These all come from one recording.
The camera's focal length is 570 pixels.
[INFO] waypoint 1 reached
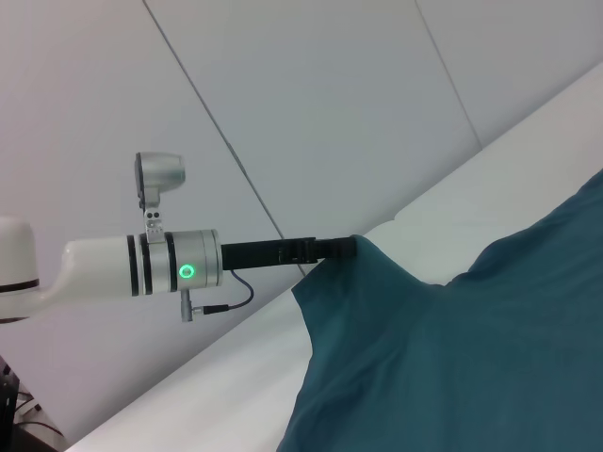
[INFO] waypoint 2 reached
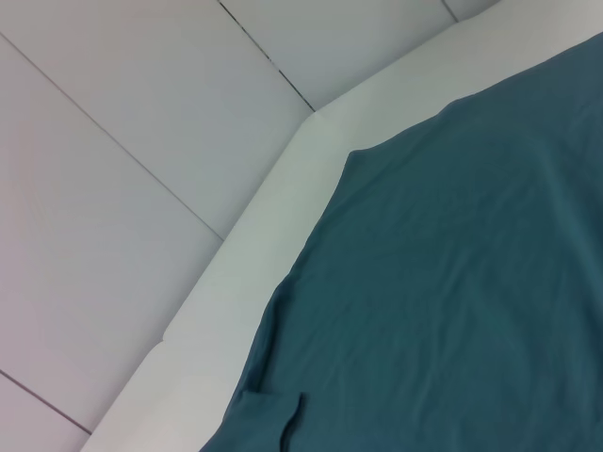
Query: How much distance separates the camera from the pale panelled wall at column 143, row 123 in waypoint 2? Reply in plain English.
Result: Estimated at 1019 mm.
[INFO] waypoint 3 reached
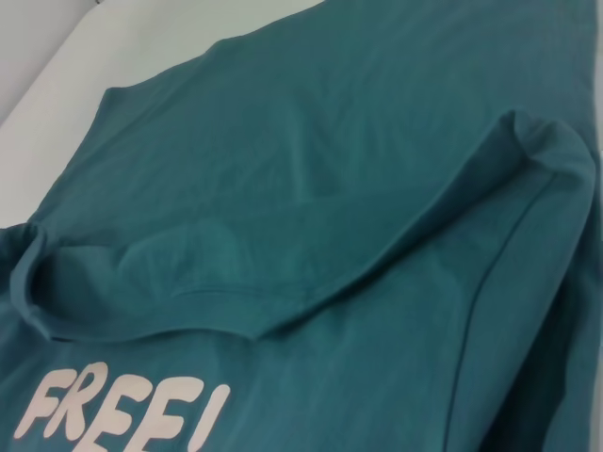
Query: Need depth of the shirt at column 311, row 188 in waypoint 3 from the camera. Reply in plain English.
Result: Around 370 mm.
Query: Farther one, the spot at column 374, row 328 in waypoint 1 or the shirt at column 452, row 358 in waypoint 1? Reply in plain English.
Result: The spot at column 374, row 328 in waypoint 1, I'd say.
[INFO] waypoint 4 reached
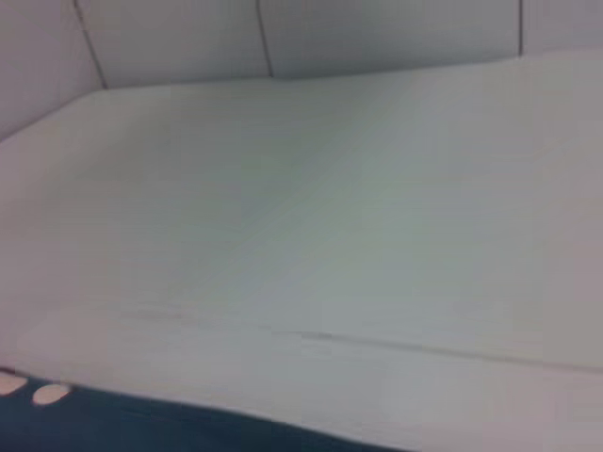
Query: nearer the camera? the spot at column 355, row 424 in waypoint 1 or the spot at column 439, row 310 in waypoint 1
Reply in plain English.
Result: I'd say the spot at column 355, row 424 in waypoint 1.
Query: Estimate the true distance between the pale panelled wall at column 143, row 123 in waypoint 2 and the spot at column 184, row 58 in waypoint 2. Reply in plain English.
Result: Roughly 165 mm in a straight line.
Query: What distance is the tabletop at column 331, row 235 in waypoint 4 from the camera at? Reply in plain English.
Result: 498 mm or so.
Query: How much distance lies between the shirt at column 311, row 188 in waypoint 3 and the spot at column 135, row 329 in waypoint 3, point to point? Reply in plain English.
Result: Approximately 148 mm.
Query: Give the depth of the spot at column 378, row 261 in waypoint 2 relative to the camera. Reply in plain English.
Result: Looks like 579 mm.
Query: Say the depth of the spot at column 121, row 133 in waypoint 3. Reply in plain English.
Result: It's about 627 mm away.
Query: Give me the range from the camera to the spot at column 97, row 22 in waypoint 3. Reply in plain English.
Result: The depth is 1077 mm.
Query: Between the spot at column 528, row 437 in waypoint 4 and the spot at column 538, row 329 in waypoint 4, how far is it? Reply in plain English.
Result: 83 mm
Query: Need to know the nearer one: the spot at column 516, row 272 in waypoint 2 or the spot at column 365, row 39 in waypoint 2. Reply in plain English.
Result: That would be the spot at column 516, row 272 in waypoint 2.
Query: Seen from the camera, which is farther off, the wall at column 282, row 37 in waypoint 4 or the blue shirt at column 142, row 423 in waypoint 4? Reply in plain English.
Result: The wall.
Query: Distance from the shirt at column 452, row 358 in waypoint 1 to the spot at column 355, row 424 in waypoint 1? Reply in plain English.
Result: About 97 mm apart.
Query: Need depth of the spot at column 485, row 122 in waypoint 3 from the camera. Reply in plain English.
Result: It's 324 mm away.
